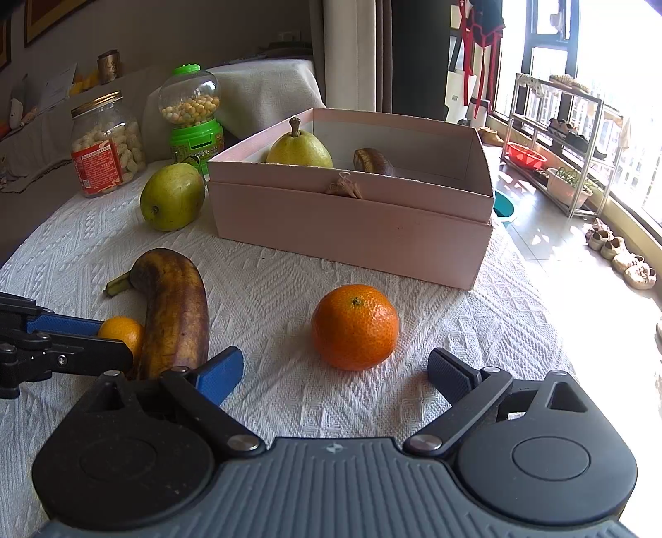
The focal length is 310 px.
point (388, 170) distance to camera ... 0.256m
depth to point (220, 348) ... 0.160m
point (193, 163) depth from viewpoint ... 0.342m
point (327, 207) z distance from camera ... 0.187m
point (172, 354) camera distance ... 0.122m
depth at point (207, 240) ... 0.238m
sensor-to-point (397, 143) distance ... 0.321m
